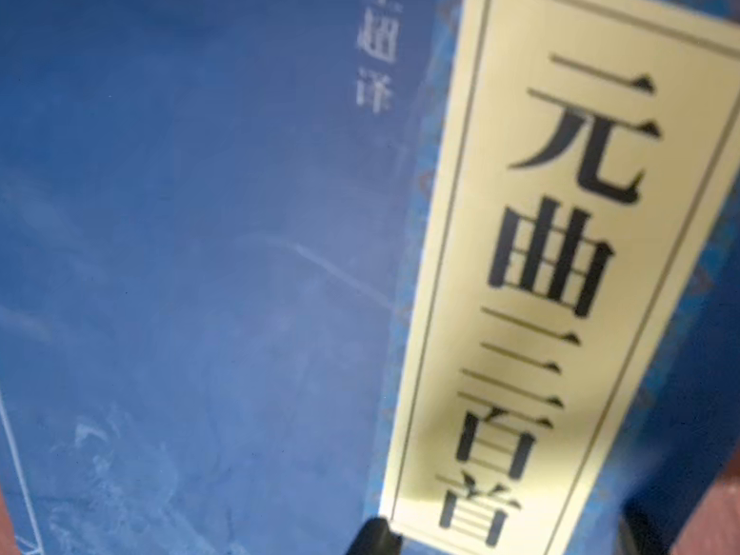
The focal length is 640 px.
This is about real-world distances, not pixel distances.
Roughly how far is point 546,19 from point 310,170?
39 mm

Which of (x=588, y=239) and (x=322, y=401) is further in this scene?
(x=322, y=401)

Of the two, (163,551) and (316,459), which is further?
(163,551)

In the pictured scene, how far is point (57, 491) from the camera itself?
0.174 meters

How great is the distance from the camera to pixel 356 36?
3.00 inches

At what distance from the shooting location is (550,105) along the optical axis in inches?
2.74

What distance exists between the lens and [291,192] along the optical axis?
94 millimetres

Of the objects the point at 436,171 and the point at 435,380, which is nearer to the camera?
the point at 436,171

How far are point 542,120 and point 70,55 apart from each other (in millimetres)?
67

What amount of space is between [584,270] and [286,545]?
0.095 metres

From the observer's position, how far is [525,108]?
7.1 centimetres

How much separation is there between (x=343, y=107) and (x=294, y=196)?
16 mm

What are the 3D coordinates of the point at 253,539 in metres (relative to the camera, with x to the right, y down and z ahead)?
(-0.022, 0.050, 0.151)

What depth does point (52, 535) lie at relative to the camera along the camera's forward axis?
0.189 m

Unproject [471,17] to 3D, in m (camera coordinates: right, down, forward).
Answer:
(0.011, -0.027, 0.068)

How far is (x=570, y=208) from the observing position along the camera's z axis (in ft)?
0.248

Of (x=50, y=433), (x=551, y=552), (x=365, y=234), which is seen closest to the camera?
(x=365, y=234)

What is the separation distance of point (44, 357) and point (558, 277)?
4.17 inches

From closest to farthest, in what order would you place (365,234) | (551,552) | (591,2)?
(591,2) → (365,234) → (551,552)

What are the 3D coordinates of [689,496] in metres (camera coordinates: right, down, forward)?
(0.049, 0.032, 0.094)

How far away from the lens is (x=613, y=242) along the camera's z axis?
76mm

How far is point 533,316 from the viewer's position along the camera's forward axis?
0.087 m

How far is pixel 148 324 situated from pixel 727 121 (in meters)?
0.100
